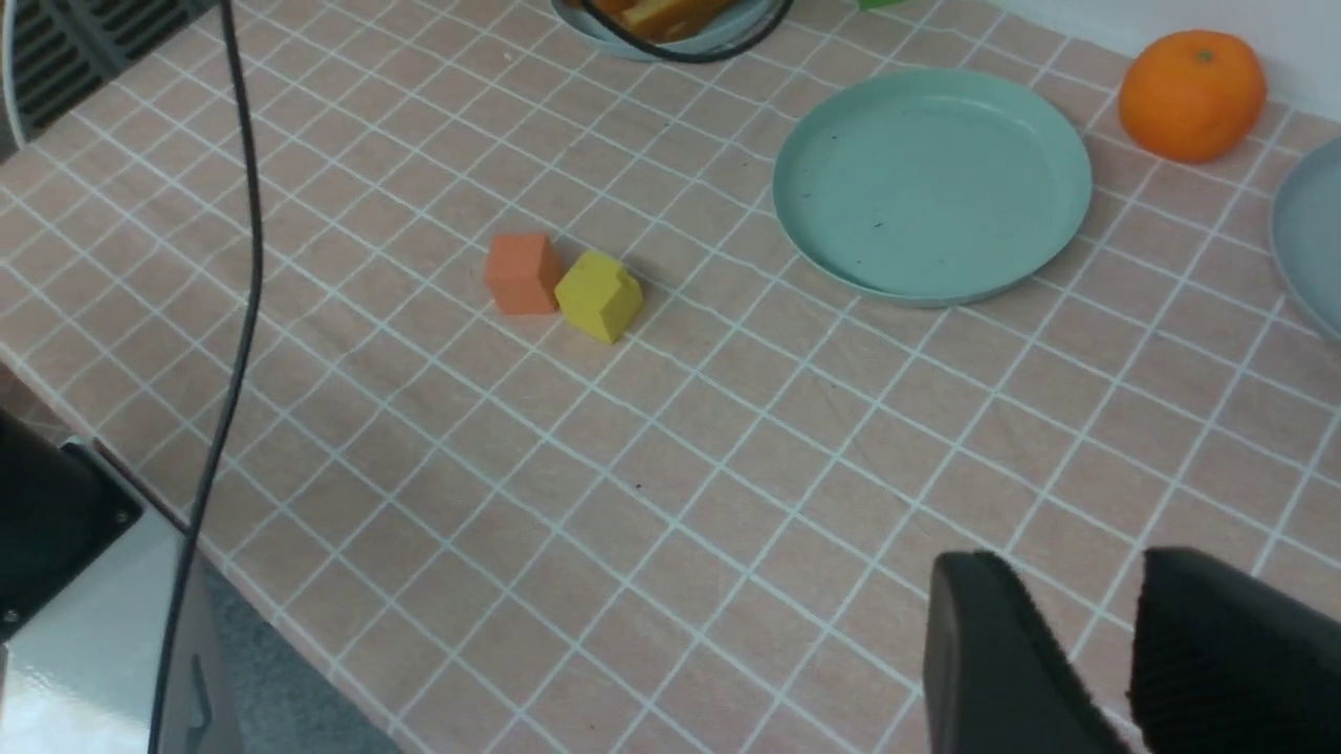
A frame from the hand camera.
(1) 7.7 cm: is the orange block seen at 524,270 wider than that?
Options: Yes | No
Solution: No
(2) 7 cm: is the yellow block seen at 598,291 wider than that?
Options: Yes | No
Solution: No
